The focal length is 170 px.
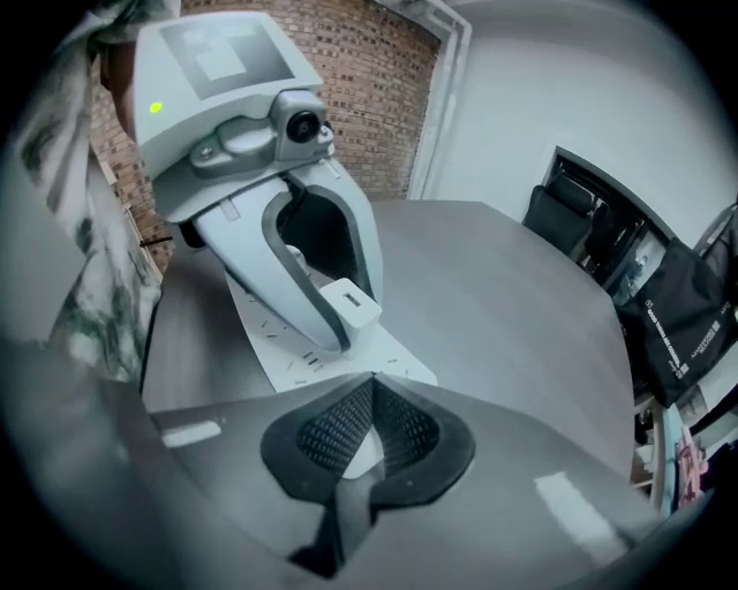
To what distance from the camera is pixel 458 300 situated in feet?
0.591

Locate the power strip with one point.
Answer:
[284,335]

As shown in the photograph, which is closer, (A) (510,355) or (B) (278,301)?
(B) (278,301)

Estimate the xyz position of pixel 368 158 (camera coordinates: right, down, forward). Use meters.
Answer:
(-0.019, -1.224, 1.369)

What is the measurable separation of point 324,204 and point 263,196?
39 mm

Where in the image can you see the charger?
[353,303]

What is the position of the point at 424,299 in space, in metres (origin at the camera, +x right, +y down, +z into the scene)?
(0.056, 0.008, 0.175)

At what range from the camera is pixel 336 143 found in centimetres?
114.5

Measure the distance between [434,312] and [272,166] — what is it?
0.552 ft

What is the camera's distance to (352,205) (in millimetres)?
104

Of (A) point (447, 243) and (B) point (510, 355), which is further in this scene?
(A) point (447, 243)

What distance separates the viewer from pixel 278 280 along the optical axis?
2.95 inches

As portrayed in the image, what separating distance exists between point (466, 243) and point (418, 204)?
0.591ft

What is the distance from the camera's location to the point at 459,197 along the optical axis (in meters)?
1.355

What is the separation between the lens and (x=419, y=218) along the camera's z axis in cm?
33.1

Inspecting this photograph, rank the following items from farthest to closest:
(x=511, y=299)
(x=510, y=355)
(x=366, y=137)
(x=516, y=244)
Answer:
1. (x=366, y=137)
2. (x=516, y=244)
3. (x=511, y=299)
4. (x=510, y=355)

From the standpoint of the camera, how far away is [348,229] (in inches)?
4.29

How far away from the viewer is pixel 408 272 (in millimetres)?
203

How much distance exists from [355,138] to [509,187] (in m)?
1.292
